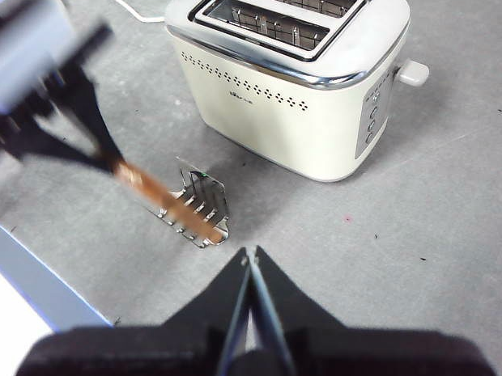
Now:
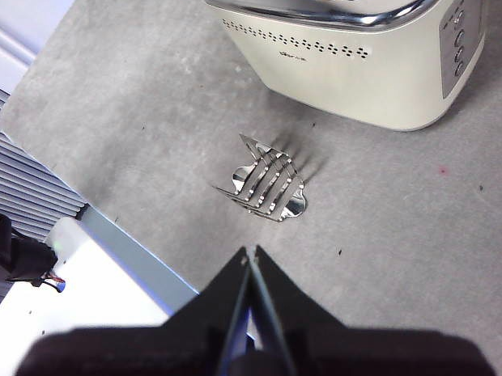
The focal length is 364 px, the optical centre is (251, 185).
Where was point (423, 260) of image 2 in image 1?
[327, 293]
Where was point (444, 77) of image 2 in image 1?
[359, 141]
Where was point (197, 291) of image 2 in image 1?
[100, 313]
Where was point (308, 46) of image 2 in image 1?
[258, 91]
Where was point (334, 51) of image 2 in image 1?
[280, 100]
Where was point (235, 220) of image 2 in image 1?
[154, 242]
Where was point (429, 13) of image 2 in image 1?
[358, 86]
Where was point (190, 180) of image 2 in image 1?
[110, 198]
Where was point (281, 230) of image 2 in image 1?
[201, 257]
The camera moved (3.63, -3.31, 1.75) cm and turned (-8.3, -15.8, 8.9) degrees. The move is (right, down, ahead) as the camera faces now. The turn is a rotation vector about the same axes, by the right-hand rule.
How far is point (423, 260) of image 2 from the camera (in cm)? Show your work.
Match in image 1: (327, 293)
Lens distortion: small
Without the rotation = (327, 293) rotated by (8.3, 15.8, -8.9) degrees = (450, 224)
Parallax in y = 224 − 260 = -36 px
Pixels from centre = 224 − 185 = 39 px
Depth = (focal length × move down − pixels from centre × move ahead) ÷ parallax = (364 × (-3.31) − 39 × 1.75) ÷ (-36) = (-1204.84 − 68.25) ÷ (-36) = -1273.09 ÷ (-36) = 35.4 cm
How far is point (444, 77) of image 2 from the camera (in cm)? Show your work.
Match in image 1: (359, 141)
Lens distortion: small
Without the rotation = (359, 141) rotated by (8.3, 15.8, -8.9) degrees = (473, 48)
Parallax in x = 473 − 444 = 29 px
Pixels from centre = 473 − 251 = 222 px
Depth = (focal length × move right − pixels from centre × move ahead) ÷ parallax = (364 × 3.63 − 222 × 1.75) ÷ 29 = (1321.32 − 388.5) ÷ 29 = 932.82 ÷ 29 = 32.2 cm
